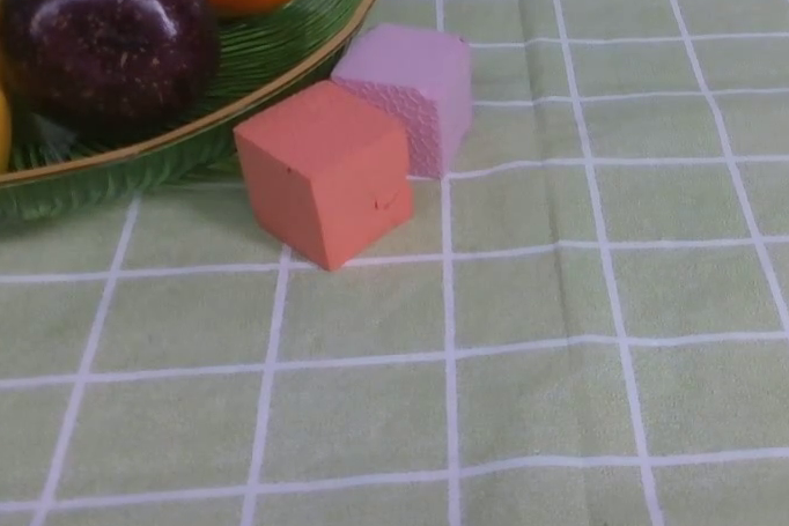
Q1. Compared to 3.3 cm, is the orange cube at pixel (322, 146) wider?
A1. yes

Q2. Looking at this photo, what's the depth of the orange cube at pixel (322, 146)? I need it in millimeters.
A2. 316

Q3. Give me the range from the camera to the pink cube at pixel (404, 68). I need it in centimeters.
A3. 34.7

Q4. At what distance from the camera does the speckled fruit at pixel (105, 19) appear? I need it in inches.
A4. 12.7

